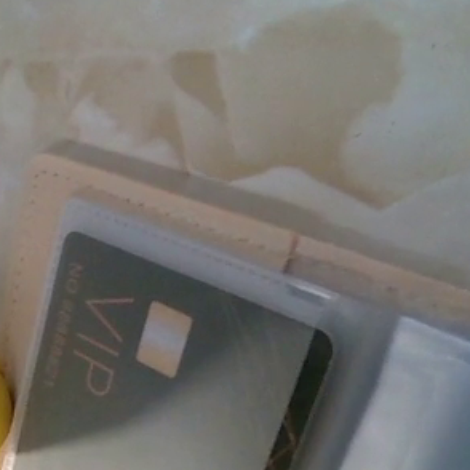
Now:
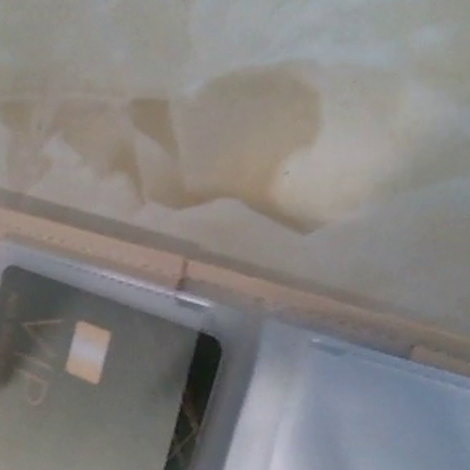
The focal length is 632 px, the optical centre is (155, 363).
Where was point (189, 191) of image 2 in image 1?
[240, 158]
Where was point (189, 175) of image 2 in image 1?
[240, 140]
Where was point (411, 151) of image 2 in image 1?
out of view
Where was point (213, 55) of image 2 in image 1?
out of view
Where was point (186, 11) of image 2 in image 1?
out of view
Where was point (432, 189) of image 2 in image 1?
out of view
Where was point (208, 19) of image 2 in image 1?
out of view
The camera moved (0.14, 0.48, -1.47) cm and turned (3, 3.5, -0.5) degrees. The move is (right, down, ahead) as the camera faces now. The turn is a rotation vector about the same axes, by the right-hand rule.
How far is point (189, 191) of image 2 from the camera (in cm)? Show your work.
Match in image 1: (240, 158)
Lens distortion: small
With the camera's turn undone = (240, 158) rotated by (-3, -3.5, 0.5) degrees = (202, 196)
Parallax in x = 202 - 189 = 13 px
Pixels from centre = 202 - 155 = 47 px
Depth = (focal length · move right - pixels from centre · move ahead) / parallax = (632 · 0.14 - 47 · (-1.47)) / 13 = (88.48 - (-69.09)) / 13 = 157.57 / 13 = 12.1 cm
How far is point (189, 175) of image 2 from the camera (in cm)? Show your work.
Match in image 1: (240, 140)
Lens distortion: small
With the camera's turn undone = (240, 140) rotated by (-3, -3.5, 0.5) degrees = (202, 178)
Parallax in x = 202 - 189 = 13 px
Pixels from centre = 202 - 155 = 47 px
Depth = (focal length · move right - pixels from centre · move ahead) / parallax = (632 · 0.14 - 47 · (-1.47)) / 13 = (88.48 - (-69.09)) / 13 = 157.57 / 13 = 12.1 cm
